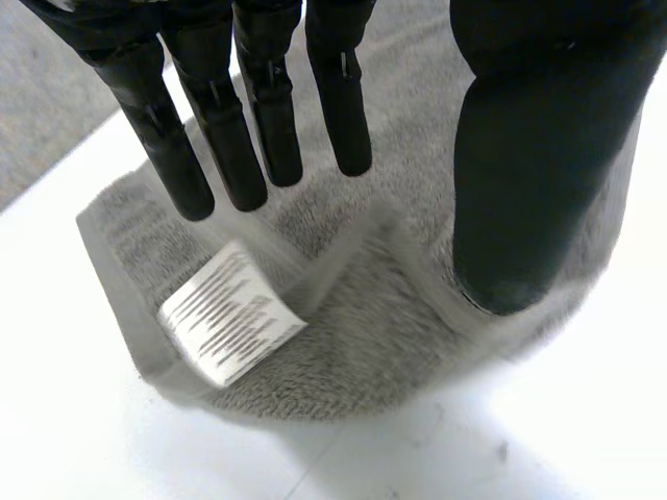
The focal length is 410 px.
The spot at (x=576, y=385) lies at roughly fifteen centimetres from the camera.
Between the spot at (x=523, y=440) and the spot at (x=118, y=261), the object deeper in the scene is the spot at (x=118, y=261).
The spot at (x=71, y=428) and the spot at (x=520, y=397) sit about twenty-four centimetres from each other.
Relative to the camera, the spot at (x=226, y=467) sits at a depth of eighteen centimetres.
